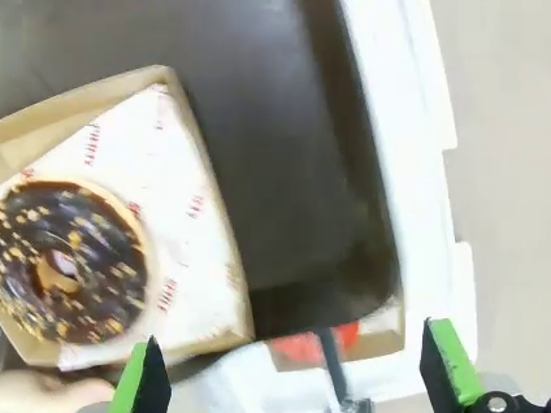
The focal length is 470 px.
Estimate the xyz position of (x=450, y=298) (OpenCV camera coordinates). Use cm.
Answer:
(18.6, 9.7, 47.1)

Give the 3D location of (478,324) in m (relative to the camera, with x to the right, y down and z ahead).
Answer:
(0.235, 0.134, 0.497)

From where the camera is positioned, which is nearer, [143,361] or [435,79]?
[143,361]

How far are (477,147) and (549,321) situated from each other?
0.818 ft

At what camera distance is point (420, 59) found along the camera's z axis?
0.38m

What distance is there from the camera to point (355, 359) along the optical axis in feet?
1.59

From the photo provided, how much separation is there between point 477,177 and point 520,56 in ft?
0.41

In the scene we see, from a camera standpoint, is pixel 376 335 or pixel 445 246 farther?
pixel 376 335

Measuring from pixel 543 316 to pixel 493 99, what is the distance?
272 millimetres

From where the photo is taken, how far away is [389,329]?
0.49 m

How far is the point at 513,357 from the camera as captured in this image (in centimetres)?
51.4

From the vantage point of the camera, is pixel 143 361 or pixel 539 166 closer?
pixel 143 361

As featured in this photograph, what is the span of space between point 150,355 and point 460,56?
383 millimetres

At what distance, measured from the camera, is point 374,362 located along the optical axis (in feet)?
1.66

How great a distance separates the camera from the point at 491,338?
504mm

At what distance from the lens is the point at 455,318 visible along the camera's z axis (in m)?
0.47

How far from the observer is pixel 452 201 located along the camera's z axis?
0.45m
